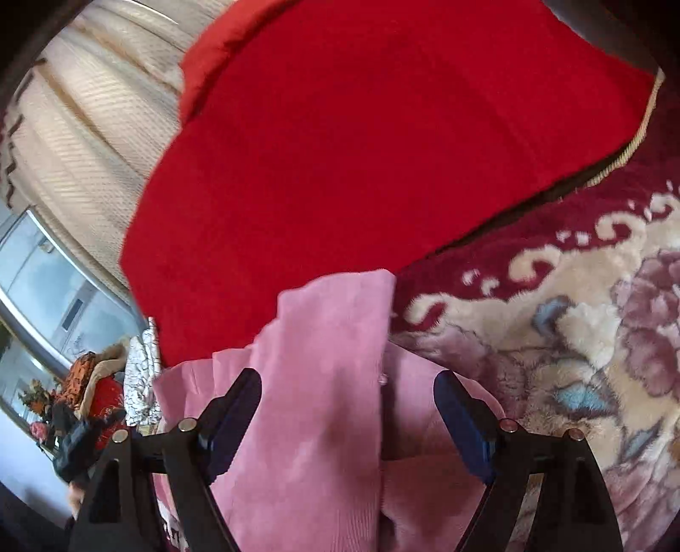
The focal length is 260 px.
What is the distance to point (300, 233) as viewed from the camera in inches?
13.71

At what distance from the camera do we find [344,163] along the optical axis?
0.956ft

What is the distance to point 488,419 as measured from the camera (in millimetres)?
70

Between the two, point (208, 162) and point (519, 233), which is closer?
point (519, 233)

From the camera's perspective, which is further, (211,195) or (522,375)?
(211,195)

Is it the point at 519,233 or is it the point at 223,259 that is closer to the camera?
the point at 519,233

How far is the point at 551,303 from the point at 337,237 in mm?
254

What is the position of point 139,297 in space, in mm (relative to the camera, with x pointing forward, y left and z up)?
(663, 674, 4)

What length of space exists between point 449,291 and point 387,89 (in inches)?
9.84

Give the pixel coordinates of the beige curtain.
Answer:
(85,128)

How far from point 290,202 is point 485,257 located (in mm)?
258

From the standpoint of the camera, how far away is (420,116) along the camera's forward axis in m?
0.234

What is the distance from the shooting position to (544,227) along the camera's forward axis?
0.196 m

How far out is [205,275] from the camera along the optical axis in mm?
458

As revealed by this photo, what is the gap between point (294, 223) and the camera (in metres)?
0.348

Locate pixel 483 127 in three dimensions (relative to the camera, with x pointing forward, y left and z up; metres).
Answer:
(0.205, -0.149, 0.185)

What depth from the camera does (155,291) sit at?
1.913 feet

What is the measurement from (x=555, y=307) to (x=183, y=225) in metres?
0.603
